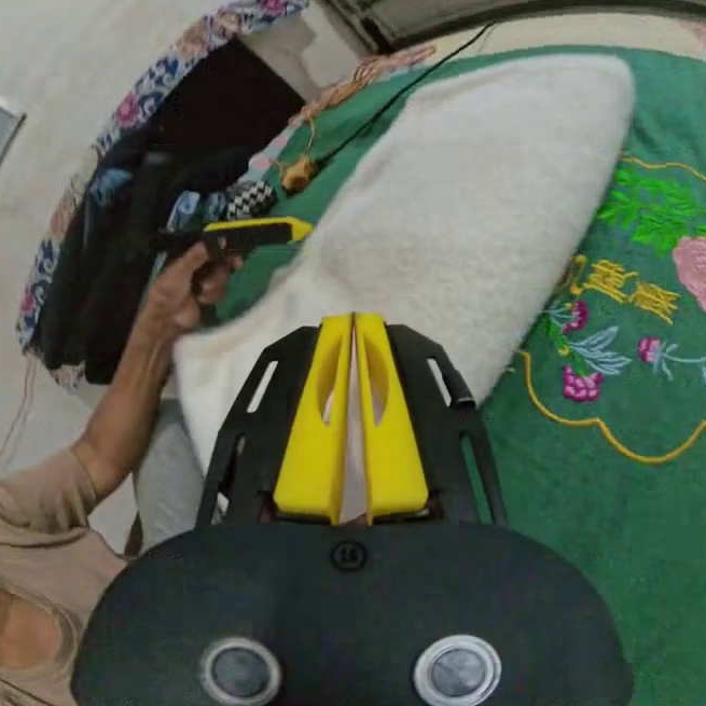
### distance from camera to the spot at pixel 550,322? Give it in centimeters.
20.8

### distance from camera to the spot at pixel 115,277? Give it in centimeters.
51.9

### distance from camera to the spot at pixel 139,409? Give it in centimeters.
38.3

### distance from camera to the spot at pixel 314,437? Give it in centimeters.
7.6

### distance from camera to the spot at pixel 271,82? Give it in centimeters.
86.9

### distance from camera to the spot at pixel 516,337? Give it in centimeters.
19.5

